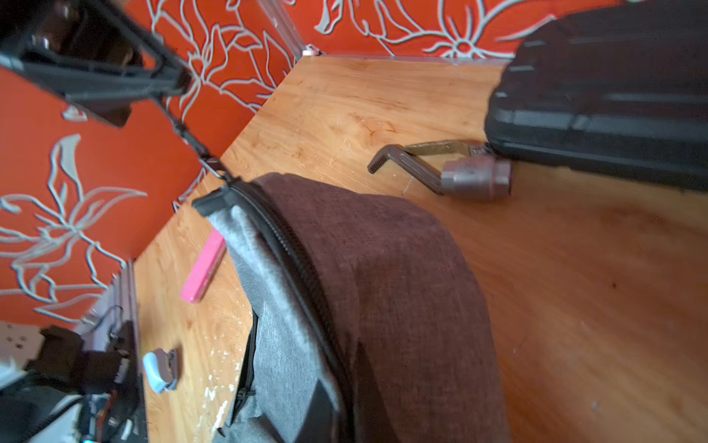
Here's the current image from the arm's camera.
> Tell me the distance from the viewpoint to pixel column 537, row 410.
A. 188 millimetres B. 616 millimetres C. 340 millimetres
A
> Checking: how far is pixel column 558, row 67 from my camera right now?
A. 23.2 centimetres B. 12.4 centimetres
A
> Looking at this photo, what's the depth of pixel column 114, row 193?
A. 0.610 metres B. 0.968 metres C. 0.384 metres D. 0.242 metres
A
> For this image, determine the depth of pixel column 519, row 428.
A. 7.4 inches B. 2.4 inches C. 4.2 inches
A
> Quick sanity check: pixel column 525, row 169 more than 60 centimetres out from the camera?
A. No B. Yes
A
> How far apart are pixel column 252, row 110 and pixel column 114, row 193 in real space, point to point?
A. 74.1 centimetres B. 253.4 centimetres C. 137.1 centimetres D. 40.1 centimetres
D
